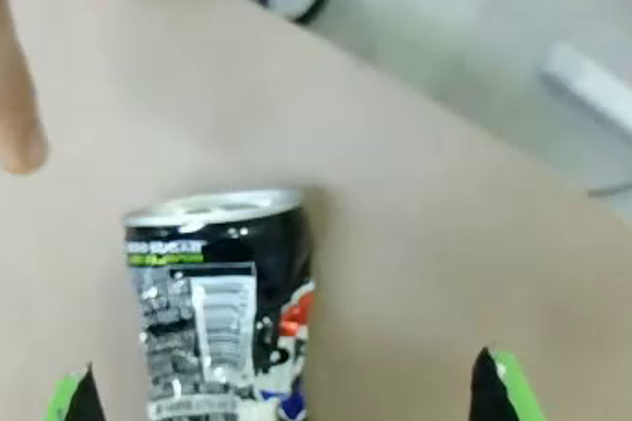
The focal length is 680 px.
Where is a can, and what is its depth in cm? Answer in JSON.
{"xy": [218, 263], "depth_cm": 16.4}
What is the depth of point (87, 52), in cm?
21.4
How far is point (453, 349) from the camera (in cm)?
20.2
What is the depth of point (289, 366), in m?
0.179
